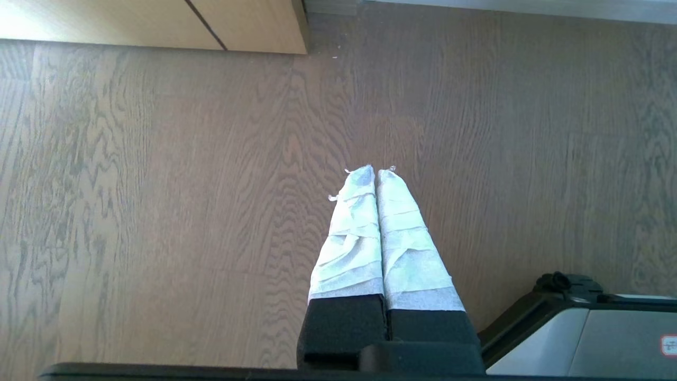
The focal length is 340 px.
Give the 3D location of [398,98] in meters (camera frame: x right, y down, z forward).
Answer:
(0.117, -0.193, 0.688)

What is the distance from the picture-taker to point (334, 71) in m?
0.697

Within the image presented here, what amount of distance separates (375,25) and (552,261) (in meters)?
0.577

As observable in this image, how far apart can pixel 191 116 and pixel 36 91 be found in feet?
1.092

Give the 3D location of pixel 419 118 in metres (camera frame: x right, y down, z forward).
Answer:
(0.160, -0.152, 0.683)

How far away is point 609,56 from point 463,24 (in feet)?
0.956

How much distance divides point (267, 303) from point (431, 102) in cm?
50.8

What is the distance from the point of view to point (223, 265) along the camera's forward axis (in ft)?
2.216

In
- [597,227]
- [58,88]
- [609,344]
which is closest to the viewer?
[609,344]

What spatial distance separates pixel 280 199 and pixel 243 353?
304 millimetres

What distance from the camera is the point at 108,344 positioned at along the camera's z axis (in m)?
0.674

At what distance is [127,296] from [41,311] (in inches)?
6.95

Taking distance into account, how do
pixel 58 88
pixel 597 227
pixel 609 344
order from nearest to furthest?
pixel 609 344 → pixel 597 227 → pixel 58 88

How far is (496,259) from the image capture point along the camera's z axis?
658 millimetres

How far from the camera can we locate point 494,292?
653mm

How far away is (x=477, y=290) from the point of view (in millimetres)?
654

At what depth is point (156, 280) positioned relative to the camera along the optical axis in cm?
67.9

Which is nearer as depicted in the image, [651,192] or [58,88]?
[651,192]

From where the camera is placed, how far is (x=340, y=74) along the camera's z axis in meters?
0.696

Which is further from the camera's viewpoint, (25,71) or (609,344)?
(25,71)

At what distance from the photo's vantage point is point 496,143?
67.4cm

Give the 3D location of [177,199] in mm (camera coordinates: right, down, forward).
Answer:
(-322, 9, 688)
